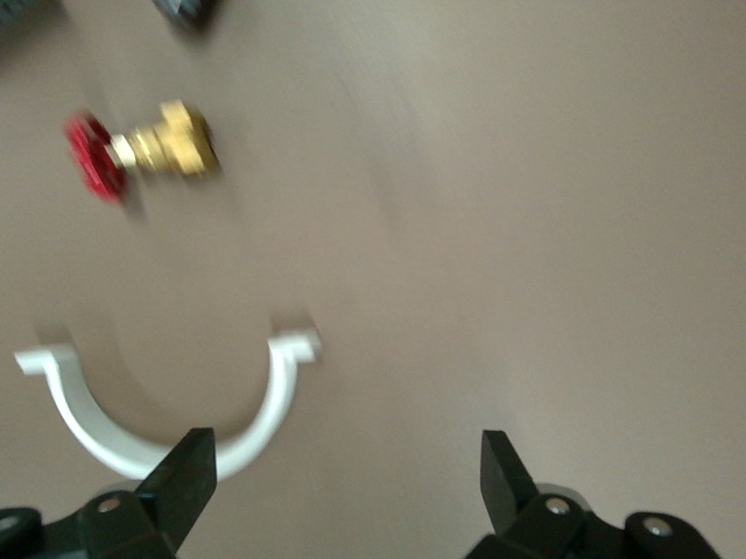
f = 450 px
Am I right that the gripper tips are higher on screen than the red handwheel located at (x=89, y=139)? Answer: no
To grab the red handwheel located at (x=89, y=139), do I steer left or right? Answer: left
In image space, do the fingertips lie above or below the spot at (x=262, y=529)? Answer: above
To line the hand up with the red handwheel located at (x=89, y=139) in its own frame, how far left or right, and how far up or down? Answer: left by 156 mm, then up by 138 mm
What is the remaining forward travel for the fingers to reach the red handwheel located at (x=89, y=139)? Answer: approx. 107 mm
